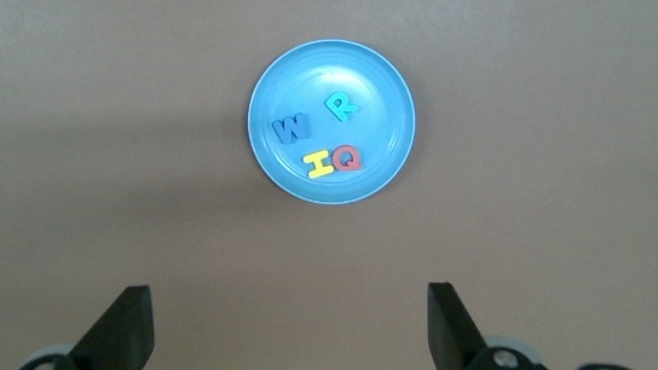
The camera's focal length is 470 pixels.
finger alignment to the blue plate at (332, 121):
right by 0.027 m, up by 0.011 m
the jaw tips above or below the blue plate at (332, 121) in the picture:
below
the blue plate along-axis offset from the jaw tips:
0.412 m
